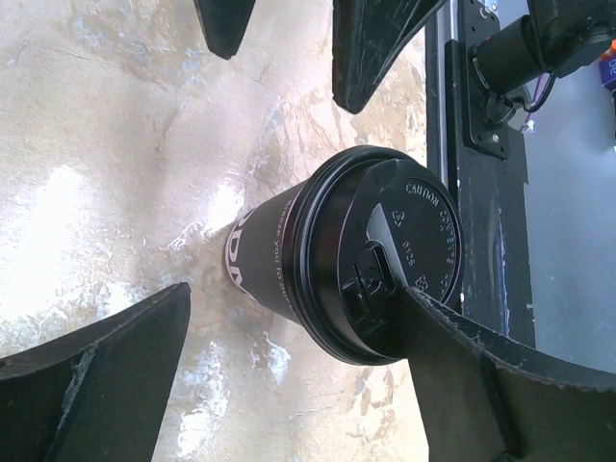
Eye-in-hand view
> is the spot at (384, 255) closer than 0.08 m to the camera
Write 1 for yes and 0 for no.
0
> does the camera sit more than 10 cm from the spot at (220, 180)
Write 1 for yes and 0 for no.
1
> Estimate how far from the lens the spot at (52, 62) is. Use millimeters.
204
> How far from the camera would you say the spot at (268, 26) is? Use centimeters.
29
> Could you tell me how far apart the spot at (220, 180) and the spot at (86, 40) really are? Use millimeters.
109
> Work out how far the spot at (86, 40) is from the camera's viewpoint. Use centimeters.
22
